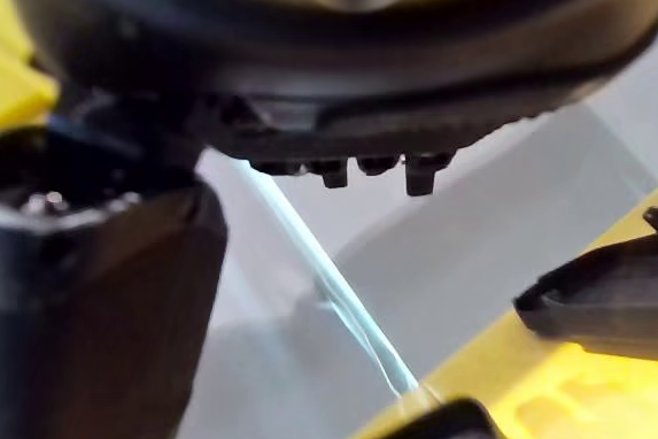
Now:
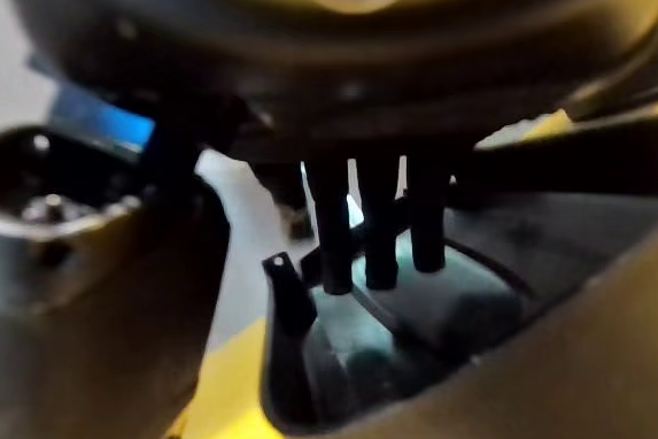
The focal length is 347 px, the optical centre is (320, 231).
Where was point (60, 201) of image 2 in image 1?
on the gripper
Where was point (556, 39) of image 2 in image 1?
on the gripper
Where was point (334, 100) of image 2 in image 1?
on the gripper
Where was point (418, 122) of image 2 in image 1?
on the gripper
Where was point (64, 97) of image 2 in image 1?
on the gripper
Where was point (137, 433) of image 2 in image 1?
on the gripper
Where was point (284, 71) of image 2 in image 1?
on the gripper
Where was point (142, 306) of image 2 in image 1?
on the gripper
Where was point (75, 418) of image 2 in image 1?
on the gripper
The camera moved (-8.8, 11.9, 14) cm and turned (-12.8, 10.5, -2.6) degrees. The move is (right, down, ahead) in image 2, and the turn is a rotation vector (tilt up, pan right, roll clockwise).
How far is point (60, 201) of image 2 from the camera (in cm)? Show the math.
In image 1: it moves with the camera, so can't triangulate
Depth by eye ≈ 5.7 cm
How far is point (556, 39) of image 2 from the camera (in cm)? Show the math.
In image 1: it moves with the camera, so can't triangulate
Depth by eye ≈ 4.6 cm
